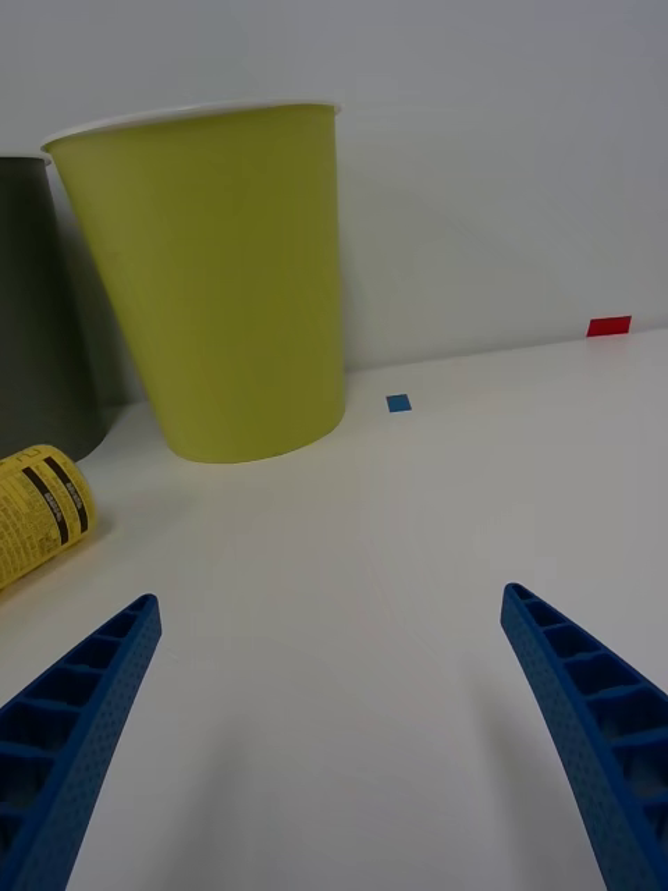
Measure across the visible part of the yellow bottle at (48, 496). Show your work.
Actual span ~ 6.6 cm
Edges: (48, 446), (48, 558)
Span in pixels = 558 - 446 = 112 px
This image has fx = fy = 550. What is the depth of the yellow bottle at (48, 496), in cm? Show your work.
Distance = focal length * actual span / span in pixels = 550 * 6.6 / 112 = 32.4 cm
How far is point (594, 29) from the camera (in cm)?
44.6
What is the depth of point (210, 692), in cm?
22.7
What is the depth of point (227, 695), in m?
0.224
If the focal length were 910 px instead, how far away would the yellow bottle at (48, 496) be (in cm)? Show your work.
Distance = focal length * actual span / span in pixels = 910 * 6.6 / 112 = 53.6 cm
